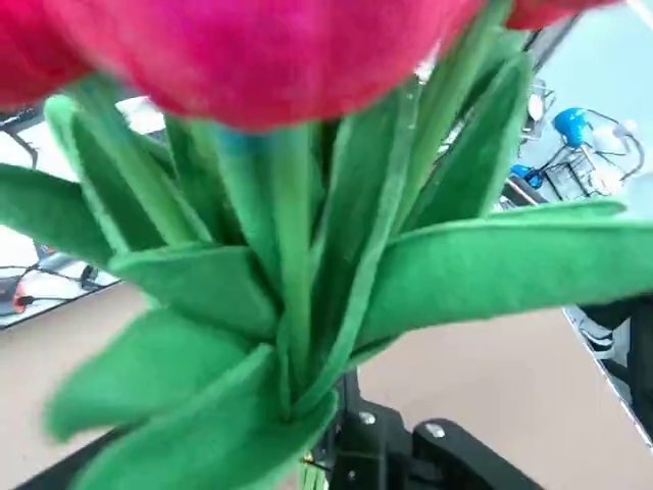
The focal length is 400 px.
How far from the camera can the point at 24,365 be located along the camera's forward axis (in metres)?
0.612

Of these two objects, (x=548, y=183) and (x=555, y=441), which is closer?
(x=555, y=441)

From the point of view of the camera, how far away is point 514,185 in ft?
4.848

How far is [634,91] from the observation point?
1703 millimetres

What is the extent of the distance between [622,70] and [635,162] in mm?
399

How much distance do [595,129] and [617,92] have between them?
0.202 m

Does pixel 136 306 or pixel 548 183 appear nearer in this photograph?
pixel 136 306

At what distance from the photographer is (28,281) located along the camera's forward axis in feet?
2.083

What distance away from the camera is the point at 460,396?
2.123 ft

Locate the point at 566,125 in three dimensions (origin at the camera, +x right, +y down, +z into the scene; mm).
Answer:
(827, -433, 1365)

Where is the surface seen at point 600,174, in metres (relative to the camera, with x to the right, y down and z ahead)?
(1.149, -0.319, 1.659)

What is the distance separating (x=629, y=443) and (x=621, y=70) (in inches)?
66.71

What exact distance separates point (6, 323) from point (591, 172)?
1.956 metres

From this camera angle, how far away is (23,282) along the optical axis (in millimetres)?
633

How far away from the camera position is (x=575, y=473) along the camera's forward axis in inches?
24.43

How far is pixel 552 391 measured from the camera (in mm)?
660

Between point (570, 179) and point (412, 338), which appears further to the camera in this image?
point (570, 179)

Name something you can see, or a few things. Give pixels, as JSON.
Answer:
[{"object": "red tulip", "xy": [274, 234]}]
